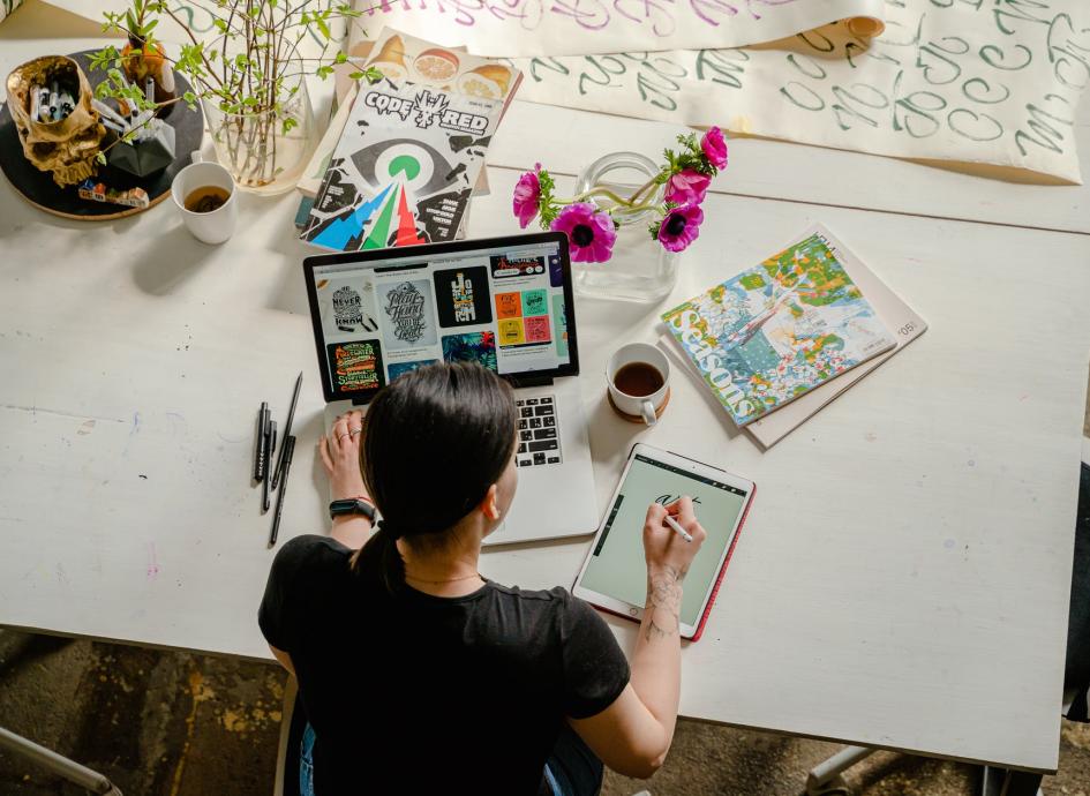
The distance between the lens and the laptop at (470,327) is 1.98 m.
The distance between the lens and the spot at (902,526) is 1.94 m.
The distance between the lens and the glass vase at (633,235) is 2.05 m.
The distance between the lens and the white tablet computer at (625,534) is 1.93 m.
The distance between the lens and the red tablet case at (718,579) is 1.90 m.
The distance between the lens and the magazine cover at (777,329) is 2.05 m.
